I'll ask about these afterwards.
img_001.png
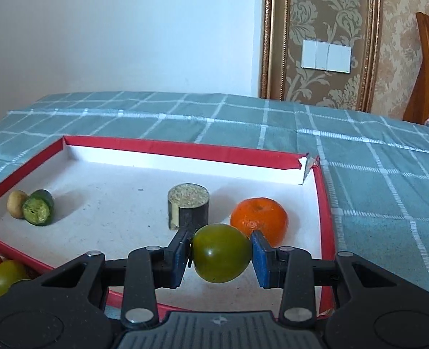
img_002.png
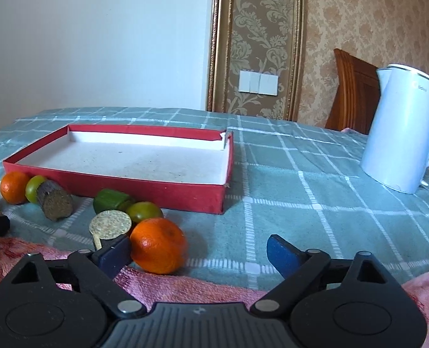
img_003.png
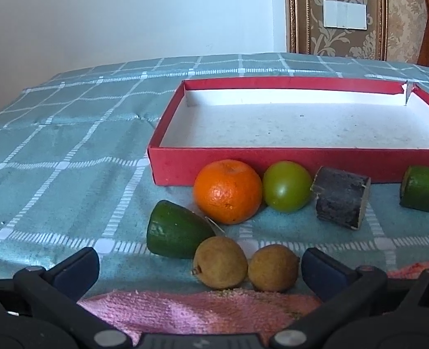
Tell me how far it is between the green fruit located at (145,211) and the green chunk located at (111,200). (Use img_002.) 3.8 centimetres
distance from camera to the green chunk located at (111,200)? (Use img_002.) 19.6 centimetres
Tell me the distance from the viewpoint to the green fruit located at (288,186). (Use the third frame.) 18.9 centimetres
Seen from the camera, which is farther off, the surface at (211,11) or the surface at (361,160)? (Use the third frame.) The surface at (211,11)
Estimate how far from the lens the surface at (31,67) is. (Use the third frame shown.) 78.7 centimetres
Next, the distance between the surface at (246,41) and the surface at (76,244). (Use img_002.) 91.1 centimetres
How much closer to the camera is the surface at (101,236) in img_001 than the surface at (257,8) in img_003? 63.3 centimetres
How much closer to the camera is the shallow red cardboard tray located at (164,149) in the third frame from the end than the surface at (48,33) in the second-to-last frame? 38.2 centimetres
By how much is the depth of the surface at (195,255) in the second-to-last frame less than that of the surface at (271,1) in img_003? 65.8 centimetres
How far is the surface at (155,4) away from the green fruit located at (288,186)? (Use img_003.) 80.7 centimetres
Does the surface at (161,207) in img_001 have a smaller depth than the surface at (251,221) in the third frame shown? No
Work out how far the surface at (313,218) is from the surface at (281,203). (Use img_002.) 4.4 centimetres
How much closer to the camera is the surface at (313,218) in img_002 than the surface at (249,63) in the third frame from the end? 56.8 centimetres
